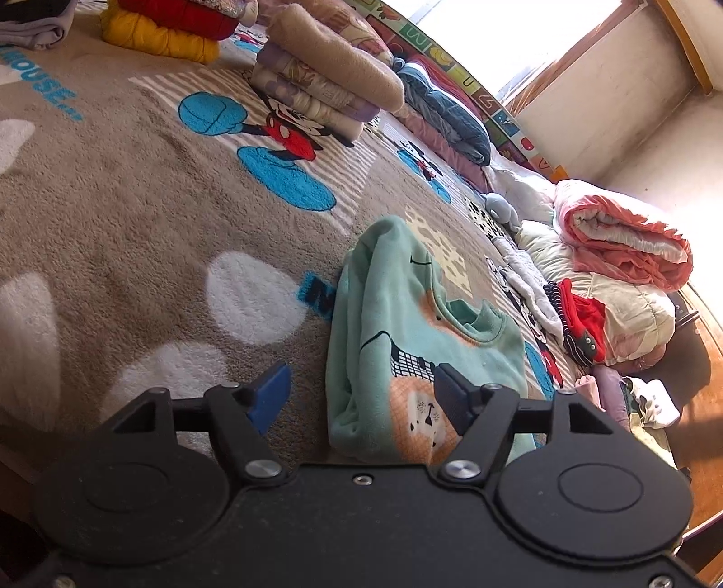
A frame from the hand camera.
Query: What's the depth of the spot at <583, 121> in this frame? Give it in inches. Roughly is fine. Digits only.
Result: 59
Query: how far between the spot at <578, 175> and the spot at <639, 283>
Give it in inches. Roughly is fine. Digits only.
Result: 48
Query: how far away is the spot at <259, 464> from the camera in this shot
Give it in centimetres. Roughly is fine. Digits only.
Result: 6
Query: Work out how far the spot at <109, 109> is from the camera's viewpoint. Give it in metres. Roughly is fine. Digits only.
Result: 0.19
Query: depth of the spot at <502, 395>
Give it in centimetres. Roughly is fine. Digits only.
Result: 9
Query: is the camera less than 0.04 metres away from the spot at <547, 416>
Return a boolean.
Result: False
